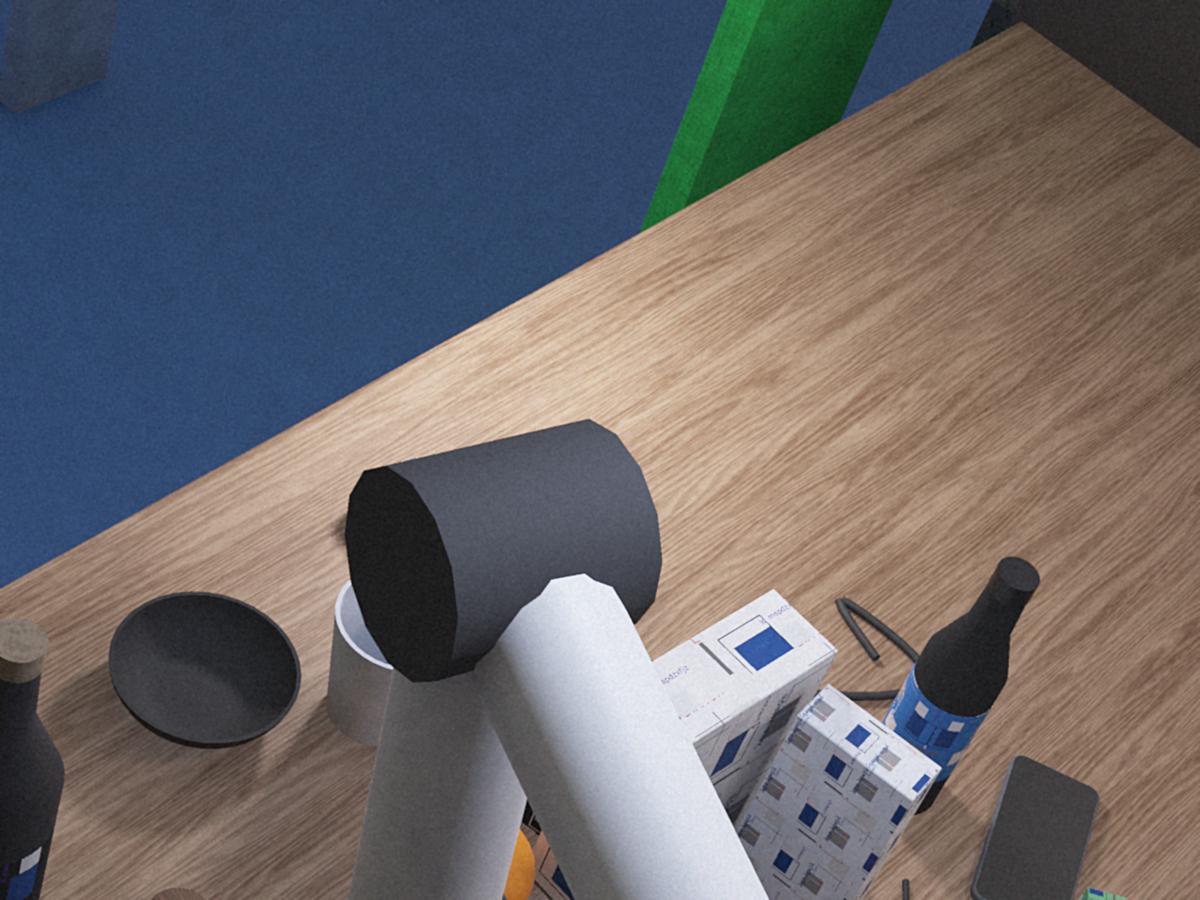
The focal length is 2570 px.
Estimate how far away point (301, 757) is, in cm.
171.8
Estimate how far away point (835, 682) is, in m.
1.90
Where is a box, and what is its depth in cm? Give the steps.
Position in the image: (833, 803)
Endpoints: (767, 772), (892, 848)
Apparent size = √((892 - 767)² + (848 - 772)²) = 146 px
Real size ≈ 9.5 cm
Depth = focal length · real size / apparent size = 2570 · 9.5 / 146 = 167.2 cm
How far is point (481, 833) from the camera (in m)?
1.30
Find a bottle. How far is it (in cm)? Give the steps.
Position in the image: (962, 673)
Endpoints: (919, 656), (994, 702)
Apparent size = √((994 - 919)² + (702 - 656)²) = 88 px
Real size ≈ 5.9 cm
Depth = focal length · real size / apparent size = 2570 · 5.9 / 88 = 172.3 cm
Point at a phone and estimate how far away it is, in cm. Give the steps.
Position in the image: (1036, 835)
Endpoints: (990, 825), (1085, 854)
Apparent size = √((1085 - 990)² + (854 - 825)²) = 99 px
Real size ≈ 7.2 cm
Depth = focal length · real size / apparent size = 2570 · 7.2 / 99 = 186.9 cm
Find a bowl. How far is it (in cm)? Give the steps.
Position in the image: (204, 669)
Endpoints: (109, 670), (300, 670)
Apparent size = 300 - 109 = 191 px
Real size ≈ 12.7 cm
Depth = focal length · real size / apparent size = 2570 · 12.7 / 191 = 170.9 cm
